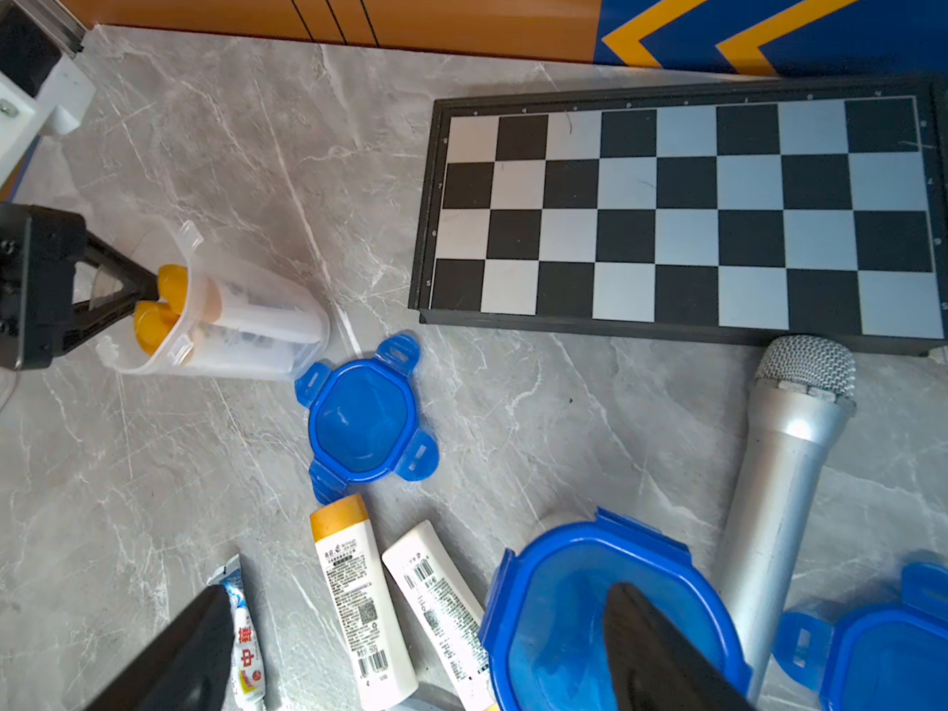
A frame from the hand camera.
**Which way is the blue lid at (922,700) from the fingertips, left or right, and how far, in inches? Answer in JSON. Count right as positive.**
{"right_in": 10}

**Horizontal alignment with the white bottle at (340,523) requires moving which way, left or right? Answer in JSON.**
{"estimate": "left"}

**What left/right and up/down correction puts the toothpaste tube at (246,659) dead ahead of the jaws, in inches? Answer in JSON. Use signs: + is right and up.**
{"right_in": -5, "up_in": -10}

**Up or down from the gripper's aim in the wrist cam: how far to the blue lid at (922,700), in inches? Answer in JSON. Count up as positive.**
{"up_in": -7}

**What advance is still needed to bring the fingertips level with the toothpaste tube at (246,659), in inches? Answer in JSON.**
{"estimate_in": 5}

